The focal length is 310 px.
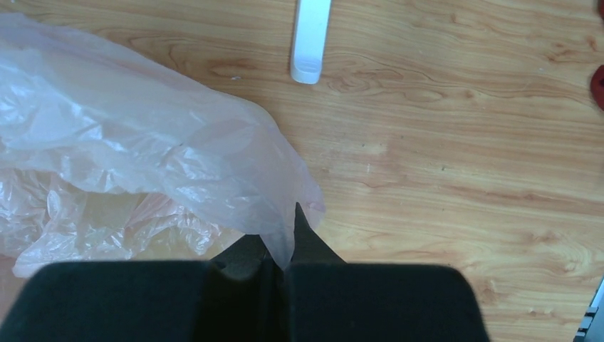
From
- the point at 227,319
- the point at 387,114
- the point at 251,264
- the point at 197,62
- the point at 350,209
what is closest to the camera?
the point at 227,319

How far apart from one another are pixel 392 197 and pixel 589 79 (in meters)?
0.257

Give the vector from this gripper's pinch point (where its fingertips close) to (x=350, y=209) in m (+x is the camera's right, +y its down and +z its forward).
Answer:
(0.069, 0.029, 0.228)

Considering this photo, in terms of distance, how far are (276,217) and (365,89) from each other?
255 millimetres

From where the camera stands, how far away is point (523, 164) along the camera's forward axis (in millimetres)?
371

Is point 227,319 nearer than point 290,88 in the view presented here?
Yes

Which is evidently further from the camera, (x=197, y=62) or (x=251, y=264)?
(x=197, y=62)

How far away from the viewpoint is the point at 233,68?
323 mm

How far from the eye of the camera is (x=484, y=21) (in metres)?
0.322

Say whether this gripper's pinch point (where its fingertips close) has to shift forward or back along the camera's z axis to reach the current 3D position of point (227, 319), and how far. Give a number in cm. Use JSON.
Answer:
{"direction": "back", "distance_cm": 10.5}

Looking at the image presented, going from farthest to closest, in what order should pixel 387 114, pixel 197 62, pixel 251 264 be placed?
pixel 387 114, pixel 197 62, pixel 251 264

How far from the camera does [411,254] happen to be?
0.400 metres

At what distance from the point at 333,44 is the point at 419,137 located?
0.470ft

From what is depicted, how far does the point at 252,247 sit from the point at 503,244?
43.0 centimetres

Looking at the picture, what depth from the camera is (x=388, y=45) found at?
0.325 metres

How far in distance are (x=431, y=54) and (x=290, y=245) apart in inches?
12.42

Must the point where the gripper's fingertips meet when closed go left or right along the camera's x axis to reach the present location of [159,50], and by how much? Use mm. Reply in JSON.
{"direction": "left", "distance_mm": 138}

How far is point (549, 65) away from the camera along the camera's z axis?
33.9 centimetres

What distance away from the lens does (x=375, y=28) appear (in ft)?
1.046

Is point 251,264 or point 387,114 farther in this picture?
point 387,114

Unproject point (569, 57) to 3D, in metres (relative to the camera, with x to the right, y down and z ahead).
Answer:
(0.301, -0.124, 0.337)

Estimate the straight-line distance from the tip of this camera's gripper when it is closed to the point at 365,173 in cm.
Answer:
23.2

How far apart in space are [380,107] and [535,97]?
181mm

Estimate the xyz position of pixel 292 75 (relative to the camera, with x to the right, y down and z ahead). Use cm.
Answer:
(-0.7, -9.5, 30.9)

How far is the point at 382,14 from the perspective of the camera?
0.316 metres

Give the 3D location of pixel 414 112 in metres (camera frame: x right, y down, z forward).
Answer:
(0.131, -0.064, 0.347)

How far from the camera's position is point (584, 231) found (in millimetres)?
403
